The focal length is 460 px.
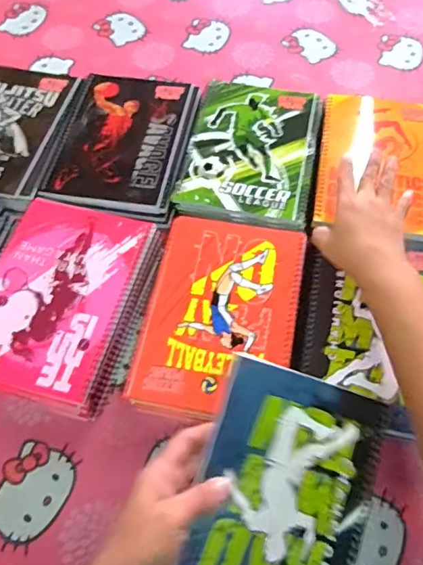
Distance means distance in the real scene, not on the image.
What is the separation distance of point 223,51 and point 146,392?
541 mm

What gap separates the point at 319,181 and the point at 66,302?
31.5cm

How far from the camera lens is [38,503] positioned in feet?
1.66

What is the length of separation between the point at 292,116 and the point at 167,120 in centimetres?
16.4

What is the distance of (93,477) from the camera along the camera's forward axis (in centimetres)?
51.1

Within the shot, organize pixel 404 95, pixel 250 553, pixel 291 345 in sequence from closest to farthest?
pixel 250 553, pixel 291 345, pixel 404 95

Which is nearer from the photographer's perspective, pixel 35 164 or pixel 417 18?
pixel 35 164

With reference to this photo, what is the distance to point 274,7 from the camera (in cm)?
73.8

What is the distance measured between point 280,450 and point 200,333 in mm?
138

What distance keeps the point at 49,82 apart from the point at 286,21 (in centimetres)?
39.6

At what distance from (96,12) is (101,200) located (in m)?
0.42

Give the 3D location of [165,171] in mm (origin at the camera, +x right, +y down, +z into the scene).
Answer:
(-56, -139, 564)

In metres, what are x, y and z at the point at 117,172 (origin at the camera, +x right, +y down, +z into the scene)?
(-0.113, -0.138, 0.567)

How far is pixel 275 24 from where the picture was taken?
71.9 centimetres

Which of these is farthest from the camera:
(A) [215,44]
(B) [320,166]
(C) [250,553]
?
(A) [215,44]

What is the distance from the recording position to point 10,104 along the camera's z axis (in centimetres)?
62.3

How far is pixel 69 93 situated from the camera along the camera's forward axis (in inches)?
24.58

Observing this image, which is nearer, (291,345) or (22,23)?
(291,345)

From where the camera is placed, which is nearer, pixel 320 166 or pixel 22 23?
pixel 320 166

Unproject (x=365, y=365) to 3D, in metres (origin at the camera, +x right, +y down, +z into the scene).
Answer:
(0.155, 0.080, 0.465)

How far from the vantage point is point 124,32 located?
74.1 cm

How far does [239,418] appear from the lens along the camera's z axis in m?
0.41

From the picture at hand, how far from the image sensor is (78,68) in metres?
0.72
